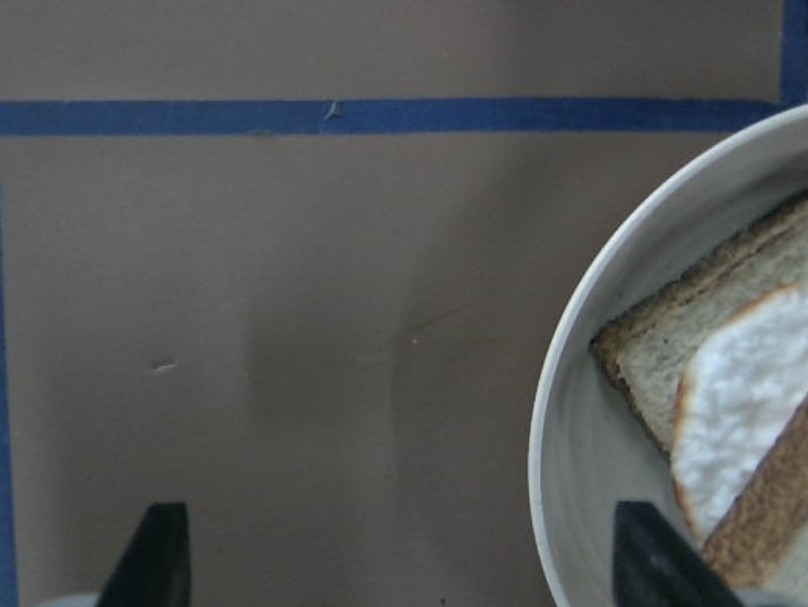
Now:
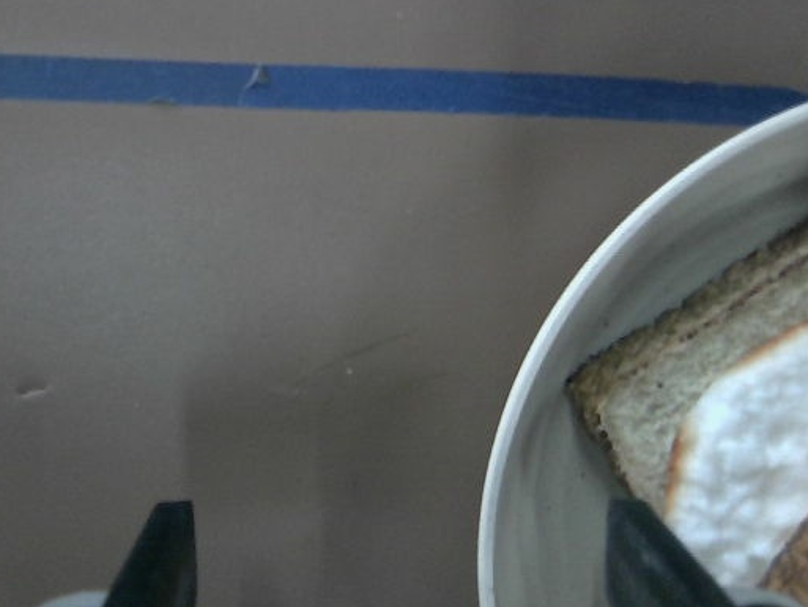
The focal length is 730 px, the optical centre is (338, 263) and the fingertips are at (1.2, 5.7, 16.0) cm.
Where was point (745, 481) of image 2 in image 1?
[736, 412]
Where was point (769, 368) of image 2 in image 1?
[751, 324]
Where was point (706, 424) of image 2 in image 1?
[703, 369]
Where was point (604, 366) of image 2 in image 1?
[620, 328]
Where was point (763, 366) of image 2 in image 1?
[746, 323]
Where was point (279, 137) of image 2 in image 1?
[353, 157]
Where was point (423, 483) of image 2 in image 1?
[479, 430]
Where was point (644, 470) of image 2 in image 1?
[656, 408]
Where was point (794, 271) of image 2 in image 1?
[768, 247]
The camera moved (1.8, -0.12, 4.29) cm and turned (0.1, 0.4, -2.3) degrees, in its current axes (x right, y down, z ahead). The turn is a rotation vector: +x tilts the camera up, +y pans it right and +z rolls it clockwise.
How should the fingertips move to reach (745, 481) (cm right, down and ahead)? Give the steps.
Same point in image 1: (736, 412)
Lens distortion: small
With the camera's turn undone = (736, 412) rotated by (-0.1, -0.4, 2.3) degrees = (723, 428)
Disparity in y = 428 - 481 = -53 px
Pixels from centre = 428 - 263 = 165 px
Depth = (focal length · move down - pixels from centre · move ahead) / disparity = (730 · (-0.12) - 165 · 4.29) / (-53) = (-87.6 - 707.85) / (-53) = -795.45 / (-53) = 15.0 cm
Right of the camera = (x - centre x) · depth / focal length = (745 - 338) · 15.0 / 730 = 8.4 cm
Down from the camera = (y - centre y) · depth / focal length = (481 - 263) · 15.0 / 730 = 4.5 cm
Offset = (right, down, depth) - fingertips = (8.4, 4.5, 15.0) - (1.2, 5.7, 16.0) = (7.2, -1.2, -1.0) cm
If I closed now, would that point be between the fingertips? no
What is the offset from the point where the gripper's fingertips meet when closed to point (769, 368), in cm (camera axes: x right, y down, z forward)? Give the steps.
Same point in image 1: (751, 324)
Lens distortion: small
With the camera's turn undone = (751, 324) rotated by (-0.1, -0.4, 2.3) degrees = (742, 341)
Disparity in x = 742 - 769 = -27 px
Pixels from centre = 742 - 338 = 404 px
Depth = (focal length · move right - pixels from centre · move ahead) / disparity = (730 · 1.8 - 404 · 4.29) / (-27) = (1314 - 1733.16) / (-27) = -419.16 / (-27) = 15.5 cm
Right of the camera = (x - centre x) · depth / focal length = (769 - 338) · 15.5 / 730 = 9.2 cm
Down from the camera = (y - centre y) · depth / focal length = (368 - 263) · 15.5 / 730 = 2.2 cm
Offset = (right, down, depth) - fingertips = (9.2, 2.2, 15.5) - (1.2, 5.7, 16.0) = (8.0, -3.5, -0.5) cm
If I closed now, would that point be between the fingertips? no
